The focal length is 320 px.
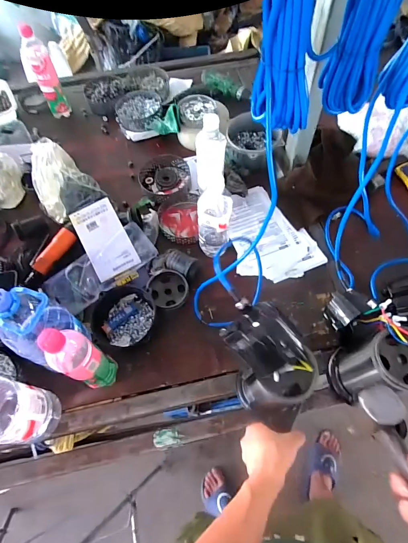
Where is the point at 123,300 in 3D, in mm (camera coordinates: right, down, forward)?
(-171, 61, 667)

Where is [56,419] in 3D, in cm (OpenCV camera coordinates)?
(-27.2, 27.3, 58.1)

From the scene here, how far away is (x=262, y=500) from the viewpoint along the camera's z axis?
406 mm

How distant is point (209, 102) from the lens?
898 millimetres

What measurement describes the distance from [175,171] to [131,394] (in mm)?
573

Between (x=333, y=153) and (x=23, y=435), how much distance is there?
924 millimetres

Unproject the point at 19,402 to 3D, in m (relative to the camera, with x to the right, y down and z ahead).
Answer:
(-0.270, 0.192, 0.462)

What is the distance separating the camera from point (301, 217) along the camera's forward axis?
78.8cm

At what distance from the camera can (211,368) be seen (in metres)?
0.62

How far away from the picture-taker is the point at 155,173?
863mm

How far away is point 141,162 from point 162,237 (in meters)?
0.28

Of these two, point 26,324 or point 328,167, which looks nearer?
point 26,324

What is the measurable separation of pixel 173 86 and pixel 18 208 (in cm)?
66.3

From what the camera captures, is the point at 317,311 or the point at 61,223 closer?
the point at 317,311

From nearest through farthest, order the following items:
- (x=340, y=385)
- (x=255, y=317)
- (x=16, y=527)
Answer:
(x=255, y=317) → (x=340, y=385) → (x=16, y=527)

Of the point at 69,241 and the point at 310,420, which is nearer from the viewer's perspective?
the point at 69,241

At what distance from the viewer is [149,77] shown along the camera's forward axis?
1068 mm

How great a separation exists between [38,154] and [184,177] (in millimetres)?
348

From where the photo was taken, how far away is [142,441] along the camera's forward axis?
1.978 ft

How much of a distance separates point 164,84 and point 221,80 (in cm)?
19.2

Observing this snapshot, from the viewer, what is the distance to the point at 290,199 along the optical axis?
0.80m

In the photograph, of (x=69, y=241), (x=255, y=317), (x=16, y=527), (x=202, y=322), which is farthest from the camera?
(x=16, y=527)

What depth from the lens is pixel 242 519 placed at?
14.23 inches
